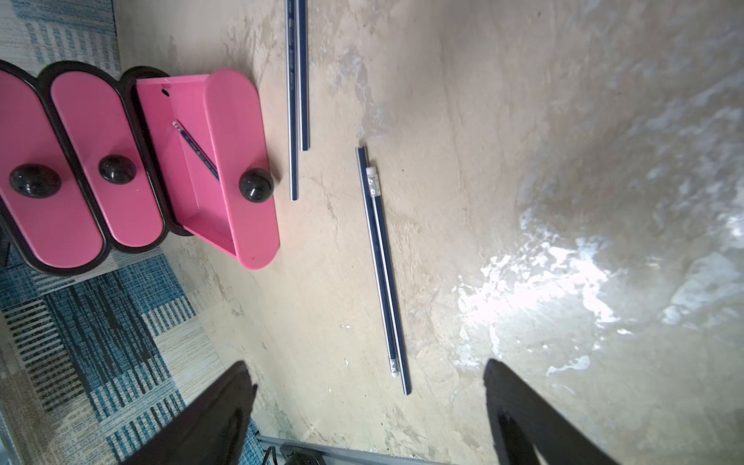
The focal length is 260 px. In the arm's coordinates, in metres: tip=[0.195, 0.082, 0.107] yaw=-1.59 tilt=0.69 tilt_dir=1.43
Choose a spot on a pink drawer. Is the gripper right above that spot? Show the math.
Pink drawer: at (237, 168)
Where the gripper would land: (467, 268)
Gap right in the picture ≈ -0.204 m
Gap up in the picture ≈ 0.041 m
Picture right, in the arm's axes = (cos(yaw), sin(yaw)) = (cos(-1.59), sin(-1.59)) = (-0.019, -1.000)
Picture up, in the arm's axes = (-sin(yaw), cos(yaw)) = (1.000, -0.019)
Move = gap right * picture right + gap up * picture up = -0.204 * (-0.019, -1.000) + 0.041 * (1.000, -0.019) = (0.045, 0.203) m
New position = tip + move = (0.195, 0.082) + (0.045, 0.203) = (0.240, 0.285) m
Distance to move = sqrt(0.045^2 + 0.203^2) = 0.208 m
Lined up (within 0.02 m)? 0.208 >= 0.02, so no
